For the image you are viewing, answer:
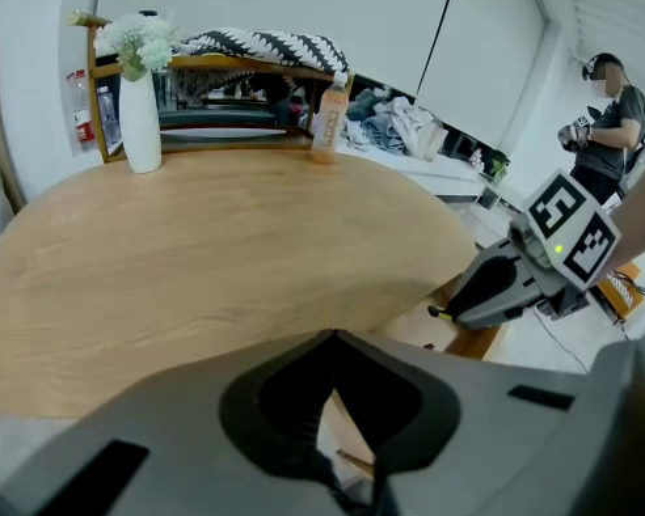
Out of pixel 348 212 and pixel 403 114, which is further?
pixel 403 114

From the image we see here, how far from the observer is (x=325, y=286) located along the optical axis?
22.0 cm

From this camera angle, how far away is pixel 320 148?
0.445 metres

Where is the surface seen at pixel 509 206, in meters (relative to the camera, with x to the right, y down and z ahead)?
(3.012, -0.761, 2.355)

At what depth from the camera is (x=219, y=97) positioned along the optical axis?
3.507ft

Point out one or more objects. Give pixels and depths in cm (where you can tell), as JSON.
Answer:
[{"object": "bottle", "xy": [332, 121], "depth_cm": 39.3}, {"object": "vase", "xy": [140, 97]}]

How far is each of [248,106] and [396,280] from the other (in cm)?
138.1

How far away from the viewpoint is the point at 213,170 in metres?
0.350

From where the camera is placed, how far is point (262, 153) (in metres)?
0.457

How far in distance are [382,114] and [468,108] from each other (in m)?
0.958

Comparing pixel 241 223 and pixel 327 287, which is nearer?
pixel 327 287

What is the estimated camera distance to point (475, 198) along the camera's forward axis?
1936mm

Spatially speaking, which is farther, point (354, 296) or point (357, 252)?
point (357, 252)

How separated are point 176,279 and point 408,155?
1.310 m

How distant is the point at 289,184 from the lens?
0.366 meters

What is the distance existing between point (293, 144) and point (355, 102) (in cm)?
113.6

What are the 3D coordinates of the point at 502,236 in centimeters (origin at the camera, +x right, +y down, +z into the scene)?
(123.8, -11.8, 105.6)

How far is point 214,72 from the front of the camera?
17.74 inches
